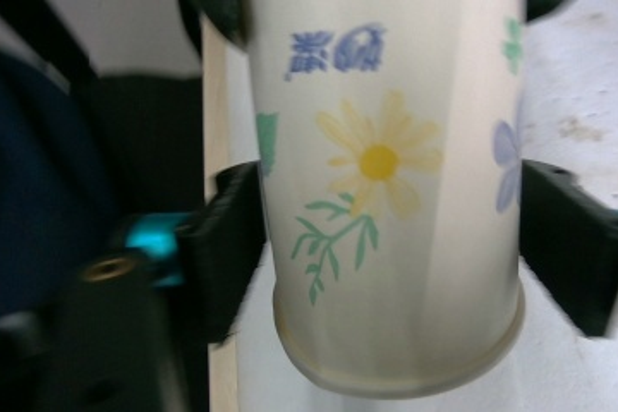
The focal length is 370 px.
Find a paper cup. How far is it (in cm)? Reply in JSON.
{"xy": [387, 78], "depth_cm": 6.9}
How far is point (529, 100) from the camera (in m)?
0.193
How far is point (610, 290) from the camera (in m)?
0.076
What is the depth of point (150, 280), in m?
0.065
